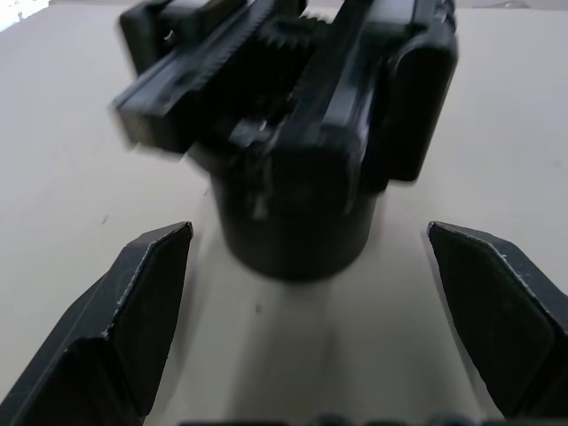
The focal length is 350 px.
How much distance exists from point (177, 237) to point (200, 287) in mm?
21

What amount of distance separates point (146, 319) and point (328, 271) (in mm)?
52

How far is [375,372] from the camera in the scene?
8.4 centimetres

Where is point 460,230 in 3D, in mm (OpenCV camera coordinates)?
(44, 5, 87)

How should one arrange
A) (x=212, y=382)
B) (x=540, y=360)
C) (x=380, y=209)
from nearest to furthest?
(x=540, y=360) < (x=212, y=382) < (x=380, y=209)

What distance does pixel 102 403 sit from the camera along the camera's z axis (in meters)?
0.059

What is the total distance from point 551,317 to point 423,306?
0.126ft

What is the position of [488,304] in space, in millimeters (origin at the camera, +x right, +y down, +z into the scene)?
(42, 19, 71)

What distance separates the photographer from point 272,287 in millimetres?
101

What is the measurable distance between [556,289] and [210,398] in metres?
0.075

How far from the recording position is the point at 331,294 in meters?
0.099

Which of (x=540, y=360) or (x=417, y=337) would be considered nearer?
(x=540, y=360)

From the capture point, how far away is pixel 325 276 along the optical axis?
0.337ft

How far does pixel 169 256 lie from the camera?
3.17 inches

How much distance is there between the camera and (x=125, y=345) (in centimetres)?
6.1

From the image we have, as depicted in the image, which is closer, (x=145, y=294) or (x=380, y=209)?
(x=145, y=294)

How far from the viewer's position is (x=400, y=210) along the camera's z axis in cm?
11.6

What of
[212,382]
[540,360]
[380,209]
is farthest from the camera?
[380,209]

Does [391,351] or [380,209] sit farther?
[380,209]

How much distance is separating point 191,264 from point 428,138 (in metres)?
0.076

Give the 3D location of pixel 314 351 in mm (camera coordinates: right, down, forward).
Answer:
(8, 36, 88)

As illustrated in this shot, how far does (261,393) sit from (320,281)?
3.4 centimetres

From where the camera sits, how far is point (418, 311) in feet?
0.308
